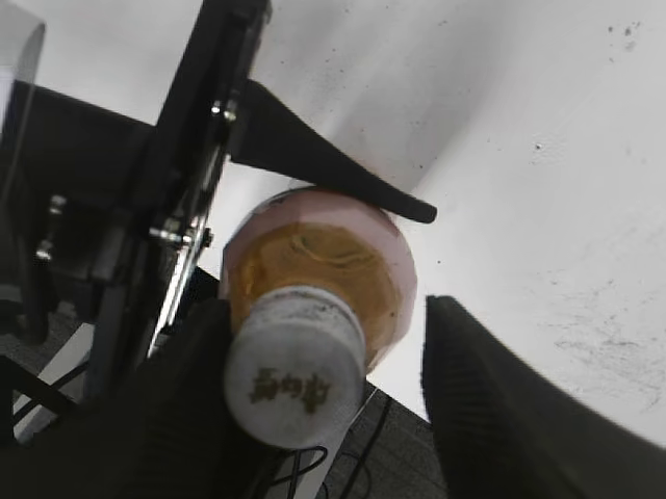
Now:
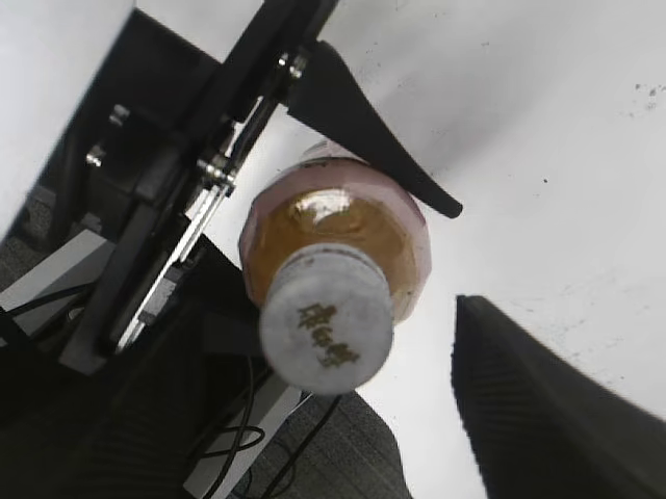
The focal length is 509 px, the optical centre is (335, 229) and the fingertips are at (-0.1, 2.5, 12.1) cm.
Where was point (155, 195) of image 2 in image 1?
[112, 276]
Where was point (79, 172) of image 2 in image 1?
[34, 268]
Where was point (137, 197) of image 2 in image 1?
[96, 280]
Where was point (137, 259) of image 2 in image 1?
[119, 336]
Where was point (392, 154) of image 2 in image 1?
[348, 174]
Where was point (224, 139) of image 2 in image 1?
[176, 198]
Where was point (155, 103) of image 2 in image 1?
[94, 183]
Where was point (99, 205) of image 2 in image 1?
[67, 293]
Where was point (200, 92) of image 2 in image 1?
[136, 161]
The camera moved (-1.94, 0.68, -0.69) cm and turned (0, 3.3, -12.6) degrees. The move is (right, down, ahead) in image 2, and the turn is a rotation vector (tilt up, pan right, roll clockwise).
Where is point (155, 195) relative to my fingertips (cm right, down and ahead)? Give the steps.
Same point in image 1: (112, 276)
Lens distortion: small
With the camera's turn undone = (112, 276) rotated by (0, -3.3, 12.6) degrees = (71, 223)
Disparity in x = 71 − 155 = -84 px
Pixels from centre = 71 − 335 = -264 px
Depth = (focal length × move right − pixels from centre × move ahead) ÷ disparity = (509 × (-1.94) − (-264) × (-0.69)) ÷ (-84) = (-987.46 − 182.16) ÷ (-84) = -1169.62 ÷ (-84) = 13.9 cm
Right of the camera = (x − centre x) × depth ÷ focal length = (155 − 335) × 13.9 ÷ 509 = -4.9 cm
Down from the camera = (y − centre y) × depth ÷ focal length = (195 − 229) × 13.9 ÷ 509 = -0.9 cm
From the fingertips = (right, down, depth) − fingertips = (-4.9, -0.9, 13.9) − (-0.1, 2.5, 12.1) = (-4.8, -3.4, 1.8) cm
If I closed now, would that point be between the fingertips? no
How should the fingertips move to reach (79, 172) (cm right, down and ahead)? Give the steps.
Same point in image 1: (34, 268)
Lens distortion: small
With the camera's turn undone = (34, 268) rotated by (0, -3.3, 12.6) degrees = (-8, 197)
Disparity in x = -8 − 79 = -87 px
Pixels from centre = -8 − 335 = -343 px
Depth = (focal length × move right − pixels from centre × move ahead) ÷ disparity = (509 × (-1.94) − (-343) × (-0.69)) ÷ (-87) = (-987.46 − 236.67) ÷ (-87) = -1224.13 ÷ (-87) = 14.1 cm
Right of the camera = (x − centre x) × depth ÷ focal length = (79 − 335) × 14.1 ÷ 509 = -7.1 cm
Down from the camera = (y − centre y) × depth ÷ focal length = (172 − 229) × 14.1 ÷ 509 = -1.6 cm
From the fingertips = (right, down, depth) − fingertips = (-7.1, -1.6, 14.1) − (-0.1, 2.5, 12.1) = (-7.0, -4.1, 2.0) cm
If I closed now, would that point be between the fingertips? no
